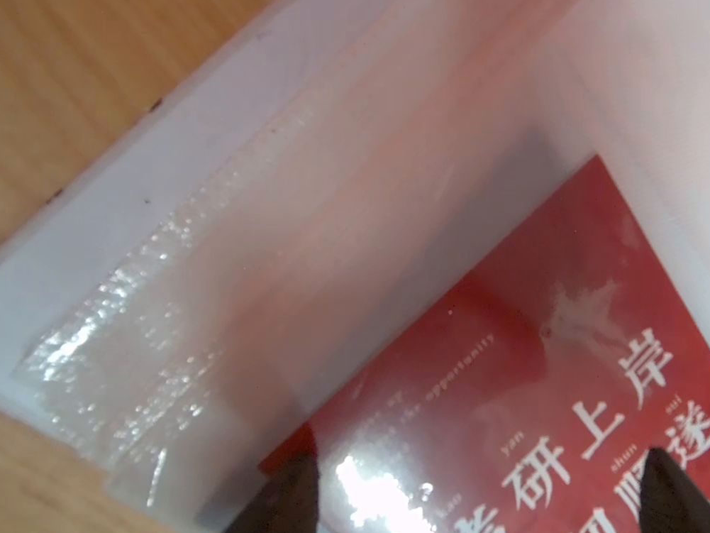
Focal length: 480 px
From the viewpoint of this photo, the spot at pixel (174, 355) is 12 cm away.
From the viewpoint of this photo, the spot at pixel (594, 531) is 13 cm away.
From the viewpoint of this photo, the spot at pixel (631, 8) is 10 cm away.
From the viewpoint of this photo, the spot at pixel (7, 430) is 12 cm away.
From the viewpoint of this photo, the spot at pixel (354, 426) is 12 cm away.
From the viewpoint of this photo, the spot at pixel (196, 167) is 11 cm away.
